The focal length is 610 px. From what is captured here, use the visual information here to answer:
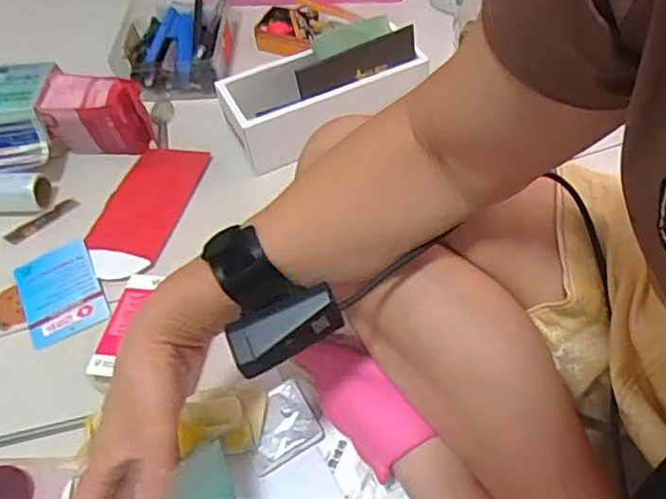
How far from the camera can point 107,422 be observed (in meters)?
0.38

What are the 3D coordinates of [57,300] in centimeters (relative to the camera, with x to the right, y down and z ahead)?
(-26.7, 4.9, 63.6)

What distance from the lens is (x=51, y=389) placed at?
591mm

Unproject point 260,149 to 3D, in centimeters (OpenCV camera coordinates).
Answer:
(-7.9, -11.5, 70.0)

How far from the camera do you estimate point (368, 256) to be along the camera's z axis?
391 mm

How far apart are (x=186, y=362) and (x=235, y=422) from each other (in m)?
0.13

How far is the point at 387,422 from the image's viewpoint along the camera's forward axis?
46.6 centimetres

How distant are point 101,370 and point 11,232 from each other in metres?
0.25

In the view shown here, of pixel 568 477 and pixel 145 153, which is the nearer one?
pixel 568 477

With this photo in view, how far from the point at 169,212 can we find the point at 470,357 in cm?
41.5

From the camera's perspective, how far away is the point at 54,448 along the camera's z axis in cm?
55.4

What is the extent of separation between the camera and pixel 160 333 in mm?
391

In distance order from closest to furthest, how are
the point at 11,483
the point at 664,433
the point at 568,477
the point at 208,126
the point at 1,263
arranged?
the point at 664,433 → the point at 568,477 → the point at 11,483 → the point at 1,263 → the point at 208,126

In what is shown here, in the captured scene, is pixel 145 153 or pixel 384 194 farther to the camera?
pixel 145 153

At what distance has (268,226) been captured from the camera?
1.296ft

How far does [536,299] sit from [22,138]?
0.59 m

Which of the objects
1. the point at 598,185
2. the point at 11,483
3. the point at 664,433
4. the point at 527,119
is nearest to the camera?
the point at 527,119

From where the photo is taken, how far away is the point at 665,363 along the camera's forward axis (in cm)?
35.4

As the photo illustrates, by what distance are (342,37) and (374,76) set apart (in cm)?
7.4

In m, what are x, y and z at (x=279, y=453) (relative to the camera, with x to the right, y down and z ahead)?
(-0.042, 0.169, 0.522)

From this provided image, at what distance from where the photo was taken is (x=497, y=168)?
33.1 centimetres

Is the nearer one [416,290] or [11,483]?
[416,290]

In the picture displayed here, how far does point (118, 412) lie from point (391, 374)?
7.37 inches
